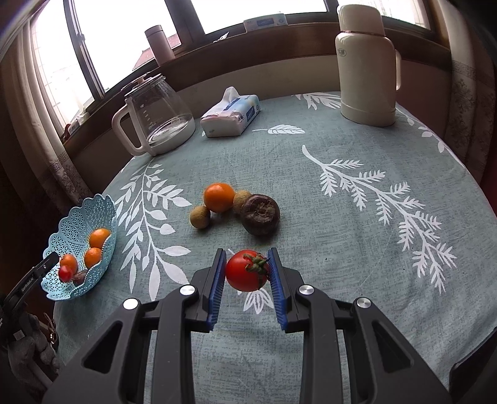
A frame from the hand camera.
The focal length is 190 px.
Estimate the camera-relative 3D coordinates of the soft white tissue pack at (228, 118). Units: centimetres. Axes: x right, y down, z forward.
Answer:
(-3.6, -17.2, 35.2)
